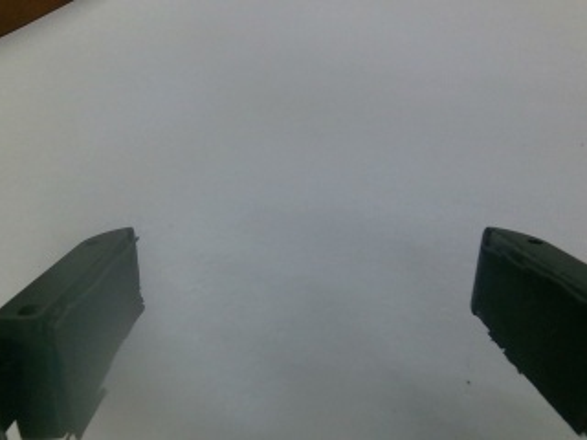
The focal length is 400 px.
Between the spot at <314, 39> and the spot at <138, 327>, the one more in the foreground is the spot at <138, 327>.
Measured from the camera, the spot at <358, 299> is 14 centimeters away.
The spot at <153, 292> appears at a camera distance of 14 centimeters.
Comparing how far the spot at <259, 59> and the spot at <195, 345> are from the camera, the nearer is the spot at <195, 345>.
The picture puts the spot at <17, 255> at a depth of 16 centimeters.
